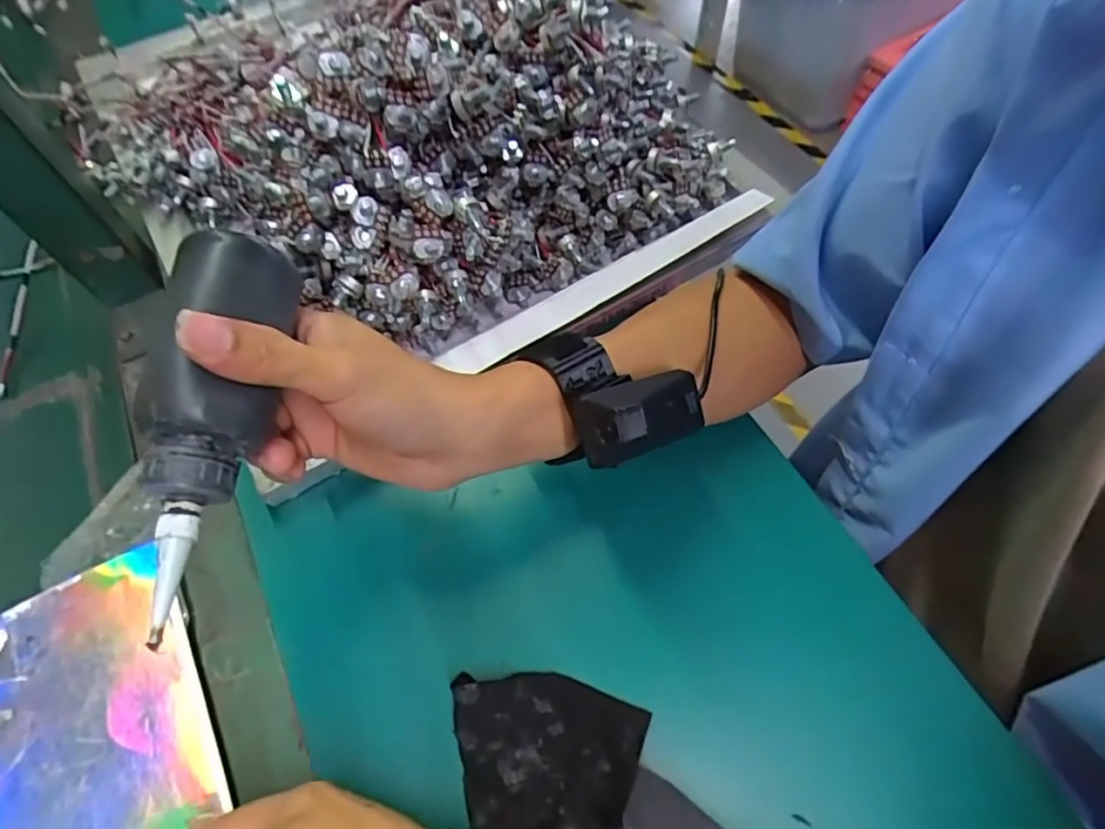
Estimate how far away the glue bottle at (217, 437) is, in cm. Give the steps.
Edges: (258, 238), (149, 647)
True size: about 15.5 cm
Size in the image = sqrt((258 - 149)^2 + (647 - 238)^2) = 423 px
Focal length: about 600 px
Distance = focal length * true size / size in the image = 600 * 15.5 / 423 = 22.0 cm
